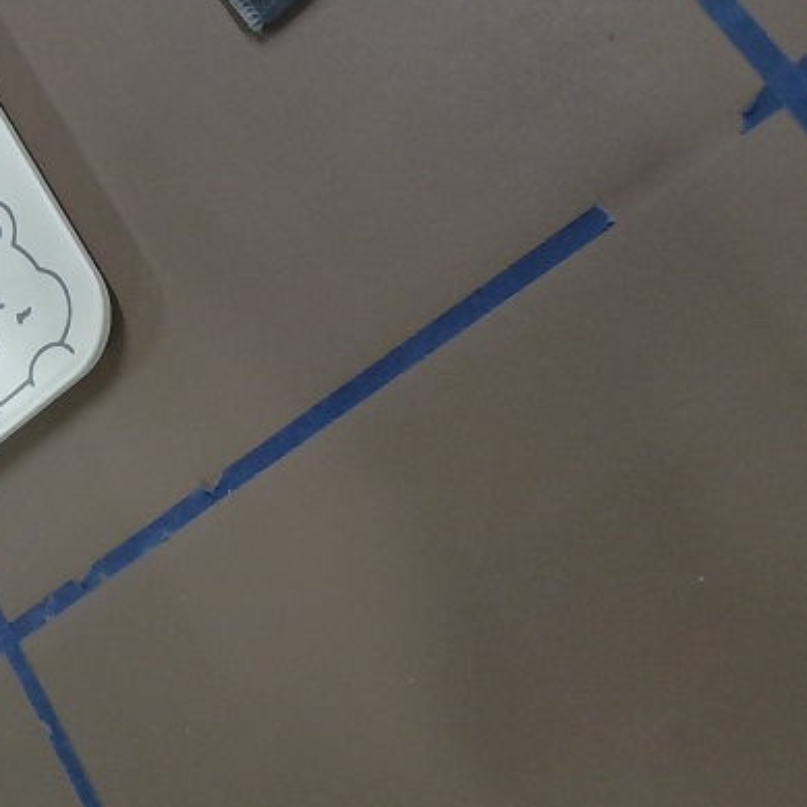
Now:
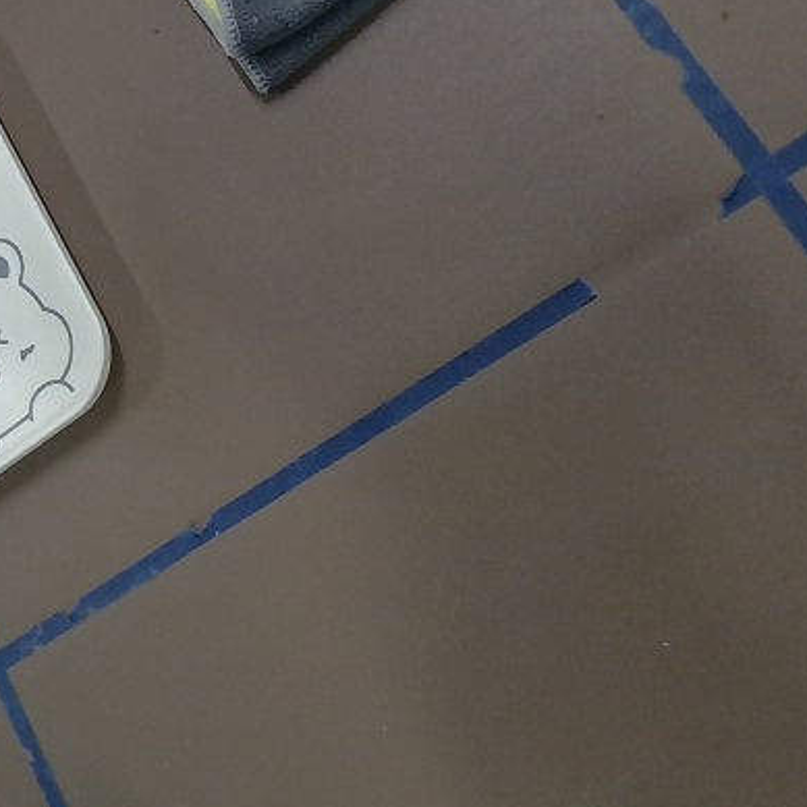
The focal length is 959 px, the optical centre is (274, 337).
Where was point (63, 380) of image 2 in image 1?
[62, 342]
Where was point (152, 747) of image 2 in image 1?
[172, 713]
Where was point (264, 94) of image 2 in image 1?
[257, 32]
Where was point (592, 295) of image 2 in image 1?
[609, 222]
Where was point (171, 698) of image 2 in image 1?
[189, 661]
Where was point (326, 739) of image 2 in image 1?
[351, 695]
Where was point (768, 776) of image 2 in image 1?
out of view
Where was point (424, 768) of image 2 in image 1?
[453, 720]
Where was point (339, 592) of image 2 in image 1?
[358, 544]
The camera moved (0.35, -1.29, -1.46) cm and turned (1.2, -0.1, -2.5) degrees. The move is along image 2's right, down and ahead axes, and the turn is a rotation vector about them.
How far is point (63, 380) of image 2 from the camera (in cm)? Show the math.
In image 1: (62, 342)
Lens distortion: small
With the camera's turn undone = (62, 342) rotated by (-1.2, 0.1, 2.5) degrees = (63, 353)
Shift in y = 353 - 380 = -27 px
Pixels from centre = 353 - 337 = 16 px
Depth = (focal length · move down - pixels from centre · move ahead) / shift = (959 · (-1.29) - 16 · (-1.46)) / (-27) = (-1237.11 - (-23.36)) / (-27) = -1213.75 / (-27) = 45.0 cm
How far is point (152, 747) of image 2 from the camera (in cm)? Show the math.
In image 1: (172, 713)
Lens distortion: small
With the camera's turn undone = (172, 713) rotated by (-1.2, 0.1, 2.5) degrees = (156, 731)
Shift in y = 731 - 747 = -16 px
Pixels from centre = 731 - 337 = 394 px
Depth = (focal length · move down - pixels from centre · move ahead) / shift = (959 · (-1.29) - 394 · (-1.46)) / (-16) = (-1237.11 - (-575.24)) / (-16) = -661.87 / (-16) = 41.4 cm
